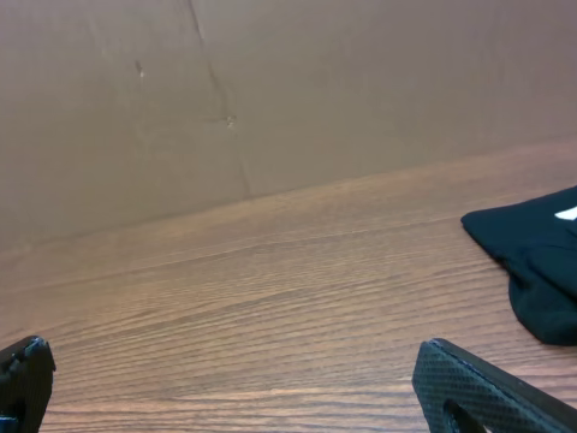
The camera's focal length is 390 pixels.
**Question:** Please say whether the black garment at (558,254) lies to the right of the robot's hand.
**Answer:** Yes.

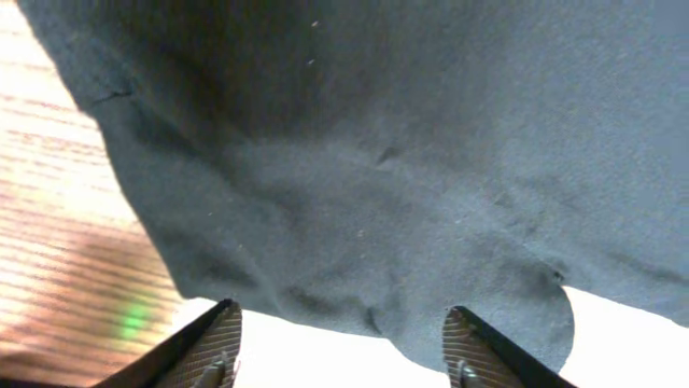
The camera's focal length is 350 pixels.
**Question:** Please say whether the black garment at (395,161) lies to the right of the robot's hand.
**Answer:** Yes.

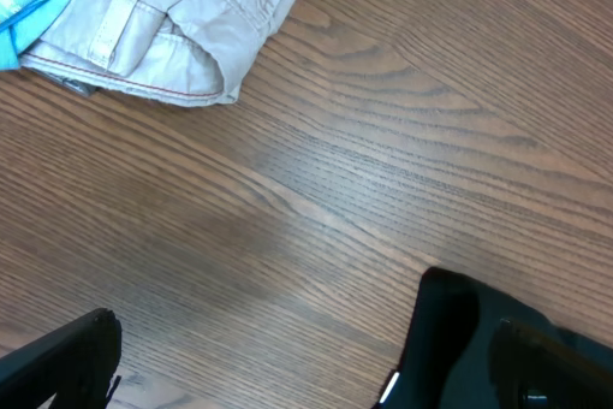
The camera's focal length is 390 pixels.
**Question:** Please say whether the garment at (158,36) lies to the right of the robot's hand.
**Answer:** No.

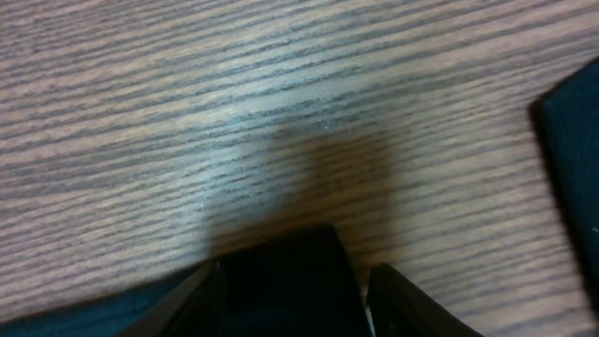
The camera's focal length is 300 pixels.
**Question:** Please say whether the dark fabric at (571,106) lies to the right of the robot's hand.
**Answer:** Yes.

